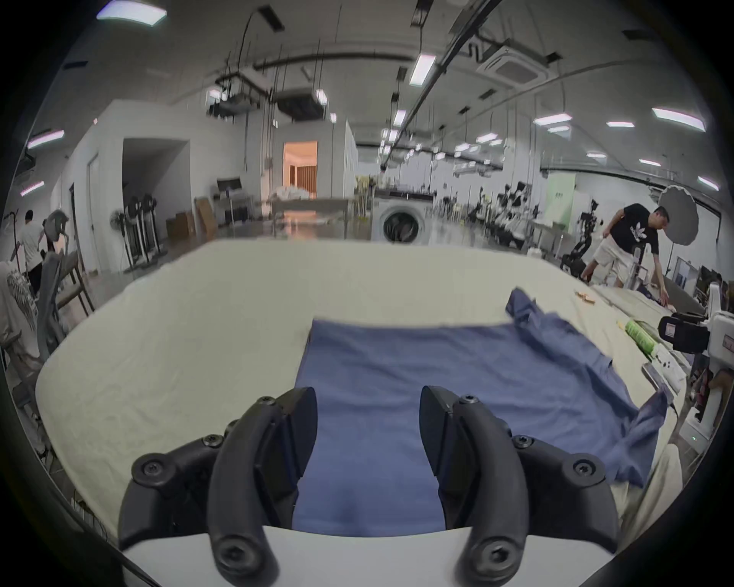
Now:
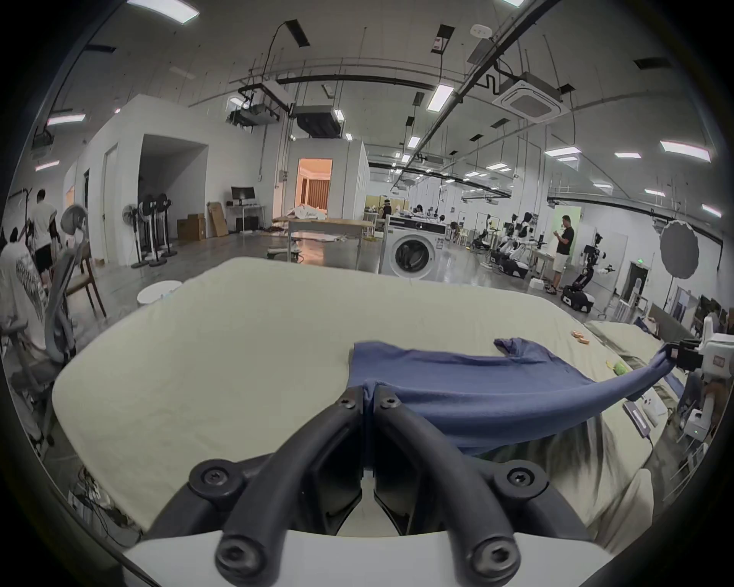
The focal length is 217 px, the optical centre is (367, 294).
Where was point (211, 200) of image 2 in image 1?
[197, 195]
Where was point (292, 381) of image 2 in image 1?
[240, 347]
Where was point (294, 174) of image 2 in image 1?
[280, 161]
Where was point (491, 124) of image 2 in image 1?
[478, 95]
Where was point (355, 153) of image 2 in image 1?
[340, 134]
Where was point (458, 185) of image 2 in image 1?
[449, 161]
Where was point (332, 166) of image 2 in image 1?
[318, 148]
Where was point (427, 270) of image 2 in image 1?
[418, 242]
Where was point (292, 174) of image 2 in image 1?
[278, 161]
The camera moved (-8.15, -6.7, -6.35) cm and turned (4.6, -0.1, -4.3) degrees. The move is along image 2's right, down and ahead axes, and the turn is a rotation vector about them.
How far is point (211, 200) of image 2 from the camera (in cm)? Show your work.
Match in image 1: (197, 195)
Lens distortion: too large to triangulate
Estimated depth ≈ 402.8 cm
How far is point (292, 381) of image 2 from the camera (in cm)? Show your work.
Match in image 1: (240, 347)
Lens distortion: too large to triangulate
Estimated depth ≈ 38.5 cm
